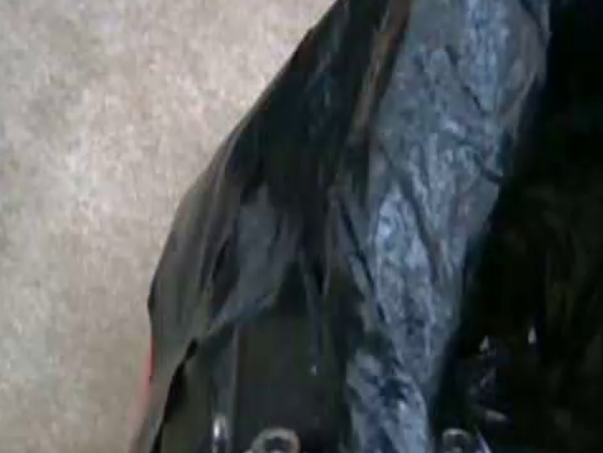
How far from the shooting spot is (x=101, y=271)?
44.9 cm

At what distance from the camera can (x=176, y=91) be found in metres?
0.565

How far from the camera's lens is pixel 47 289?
1.384 feet

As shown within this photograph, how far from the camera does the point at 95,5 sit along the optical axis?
1.843ft

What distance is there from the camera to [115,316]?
0.438 metres

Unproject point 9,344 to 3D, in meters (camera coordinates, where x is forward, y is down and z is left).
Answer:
(0.392, 0.058, 0.191)

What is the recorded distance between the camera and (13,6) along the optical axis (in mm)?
515

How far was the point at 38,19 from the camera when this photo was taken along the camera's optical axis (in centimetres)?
52.2

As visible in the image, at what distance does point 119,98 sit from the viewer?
0.529 meters

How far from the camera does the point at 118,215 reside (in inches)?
18.76
